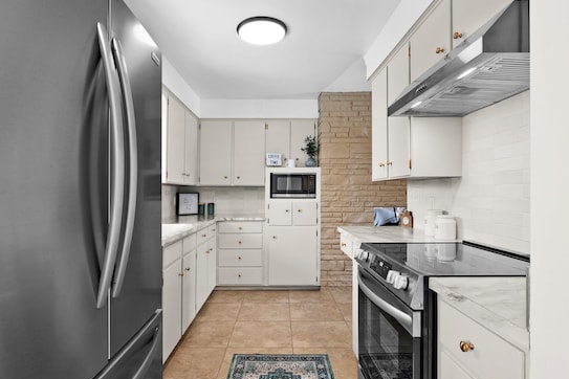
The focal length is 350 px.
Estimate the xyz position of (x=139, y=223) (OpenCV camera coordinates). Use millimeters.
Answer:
(-440, 104, 1041)

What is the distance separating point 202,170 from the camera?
4.58 m

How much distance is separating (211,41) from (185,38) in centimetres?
20

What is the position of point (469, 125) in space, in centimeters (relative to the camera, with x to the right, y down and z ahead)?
(108, -38, 205)

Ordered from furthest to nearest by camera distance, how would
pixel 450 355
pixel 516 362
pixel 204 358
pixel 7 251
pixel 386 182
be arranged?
pixel 386 182 > pixel 204 358 > pixel 450 355 > pixel 516 362 > pixel 7 251

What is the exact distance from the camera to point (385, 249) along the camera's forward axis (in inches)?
68.1

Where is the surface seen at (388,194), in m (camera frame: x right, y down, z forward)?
(1.27, 0.06, 4.27)

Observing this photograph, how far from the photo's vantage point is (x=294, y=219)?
4277mm

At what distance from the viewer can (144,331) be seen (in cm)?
106

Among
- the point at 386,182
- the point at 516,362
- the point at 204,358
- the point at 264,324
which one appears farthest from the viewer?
the point at 386,182

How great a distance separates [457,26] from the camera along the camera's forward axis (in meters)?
1.62

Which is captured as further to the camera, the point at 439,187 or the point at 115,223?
the point at 439,187

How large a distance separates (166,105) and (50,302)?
9.31ft

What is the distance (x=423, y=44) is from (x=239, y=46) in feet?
5.24

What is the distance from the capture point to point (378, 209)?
138 inches

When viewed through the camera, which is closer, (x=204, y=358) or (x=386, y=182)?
(x=204, y=358)

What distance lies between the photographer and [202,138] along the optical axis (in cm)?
458

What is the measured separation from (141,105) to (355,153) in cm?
347

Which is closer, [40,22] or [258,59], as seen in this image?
[40,22]

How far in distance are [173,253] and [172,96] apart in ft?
5.67

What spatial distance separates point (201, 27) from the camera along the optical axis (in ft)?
8.57

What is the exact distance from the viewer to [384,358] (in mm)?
1524

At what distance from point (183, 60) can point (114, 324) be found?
2.91 m
